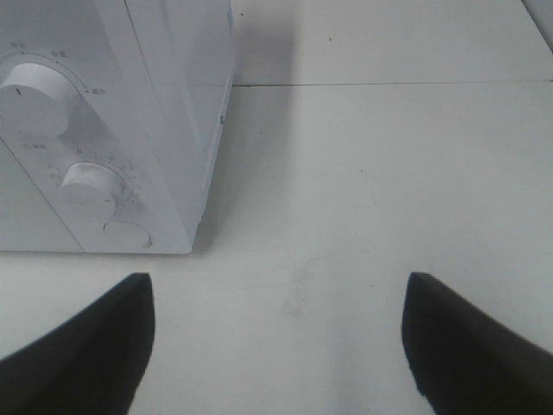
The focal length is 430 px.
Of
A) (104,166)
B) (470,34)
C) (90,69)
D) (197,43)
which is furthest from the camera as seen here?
(470,34)

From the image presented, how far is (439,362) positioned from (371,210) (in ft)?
1.010

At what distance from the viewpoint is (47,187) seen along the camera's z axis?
30.4cm

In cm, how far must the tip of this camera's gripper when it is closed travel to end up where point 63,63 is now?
17.9

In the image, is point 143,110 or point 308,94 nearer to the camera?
point 143,110

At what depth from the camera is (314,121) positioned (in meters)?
0.489

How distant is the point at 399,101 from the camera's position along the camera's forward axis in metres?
0.504

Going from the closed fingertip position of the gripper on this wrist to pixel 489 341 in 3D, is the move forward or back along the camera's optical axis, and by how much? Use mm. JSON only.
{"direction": "back", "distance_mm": 36}

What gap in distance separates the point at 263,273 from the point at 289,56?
1.066ft

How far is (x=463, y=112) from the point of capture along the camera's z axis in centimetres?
48.7

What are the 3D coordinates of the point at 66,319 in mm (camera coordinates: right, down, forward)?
(-167, 102, 346)

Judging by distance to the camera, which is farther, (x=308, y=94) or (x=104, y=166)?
(x=308, y=94)

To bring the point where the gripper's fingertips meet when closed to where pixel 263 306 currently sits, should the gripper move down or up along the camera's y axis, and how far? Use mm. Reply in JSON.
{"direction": "down", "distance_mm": 61}

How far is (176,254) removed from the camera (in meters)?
0.381

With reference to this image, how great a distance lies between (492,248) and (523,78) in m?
0.263

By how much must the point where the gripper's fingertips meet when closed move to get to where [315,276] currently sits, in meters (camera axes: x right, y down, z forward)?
(0.032, 0.040, 0.240)

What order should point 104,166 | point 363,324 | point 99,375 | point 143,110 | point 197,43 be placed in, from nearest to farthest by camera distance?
point 99,375 → point 143,110 → point 104,166 → point 363,324 → point 197,43

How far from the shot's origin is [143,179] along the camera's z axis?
0.954ft

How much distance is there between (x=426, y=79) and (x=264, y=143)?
22.0 centimetres

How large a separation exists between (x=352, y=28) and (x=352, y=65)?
0.087m

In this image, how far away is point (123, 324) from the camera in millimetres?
100

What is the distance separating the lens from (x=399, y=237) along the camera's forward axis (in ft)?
1.253

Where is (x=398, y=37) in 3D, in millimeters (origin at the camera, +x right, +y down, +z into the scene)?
(165, -207, 588)

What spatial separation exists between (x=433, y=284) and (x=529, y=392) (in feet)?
0.141

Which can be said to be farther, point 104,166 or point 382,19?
point 382,19

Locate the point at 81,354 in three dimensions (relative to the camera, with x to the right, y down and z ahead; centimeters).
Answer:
(-3.6, 3.0, 8.0)

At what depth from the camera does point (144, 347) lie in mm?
117
